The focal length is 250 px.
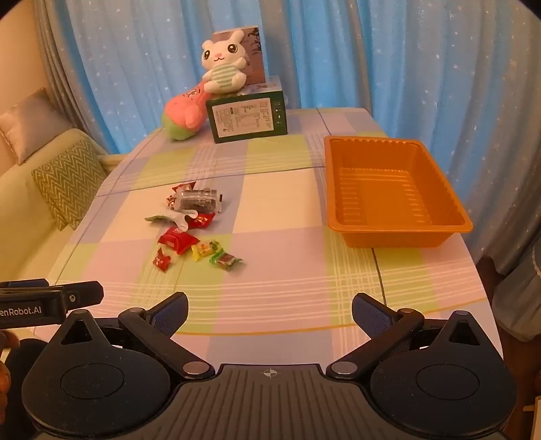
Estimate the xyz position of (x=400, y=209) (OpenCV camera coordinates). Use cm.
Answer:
(23.4, -4.4, 40.9)

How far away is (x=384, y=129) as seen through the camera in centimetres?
87.6

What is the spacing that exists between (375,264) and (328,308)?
3.85 inches

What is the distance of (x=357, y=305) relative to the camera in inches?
4.62

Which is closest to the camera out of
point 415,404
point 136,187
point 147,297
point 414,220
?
point 415,404

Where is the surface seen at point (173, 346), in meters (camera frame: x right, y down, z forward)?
(-0.028, 0.033, 0.065)

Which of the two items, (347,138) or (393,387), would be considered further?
(347,138)

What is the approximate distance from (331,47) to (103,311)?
3.349 feet

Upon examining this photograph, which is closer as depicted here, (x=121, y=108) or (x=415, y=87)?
(x=415, y=87)

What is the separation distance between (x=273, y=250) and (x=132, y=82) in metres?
1.230

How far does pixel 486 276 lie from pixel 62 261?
70.82 inches

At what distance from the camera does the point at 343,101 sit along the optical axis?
846 mm

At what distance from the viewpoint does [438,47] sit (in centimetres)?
52.3

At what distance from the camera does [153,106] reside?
1.073m

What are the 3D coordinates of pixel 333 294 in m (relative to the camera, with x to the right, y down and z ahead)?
(0.083, 0.078, 0.319)

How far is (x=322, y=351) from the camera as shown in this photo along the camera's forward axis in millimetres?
267

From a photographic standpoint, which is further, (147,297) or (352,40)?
(352,40)

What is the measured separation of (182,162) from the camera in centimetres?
62.3

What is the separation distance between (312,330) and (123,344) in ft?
0.817

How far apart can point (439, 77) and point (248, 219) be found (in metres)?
0.818

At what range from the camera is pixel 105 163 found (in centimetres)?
124.7

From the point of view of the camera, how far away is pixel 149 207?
1.655ft

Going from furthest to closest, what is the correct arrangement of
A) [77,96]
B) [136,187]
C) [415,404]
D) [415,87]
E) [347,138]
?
[77,96] → [415,87] → [136,187] → [347,138] → [415,404]
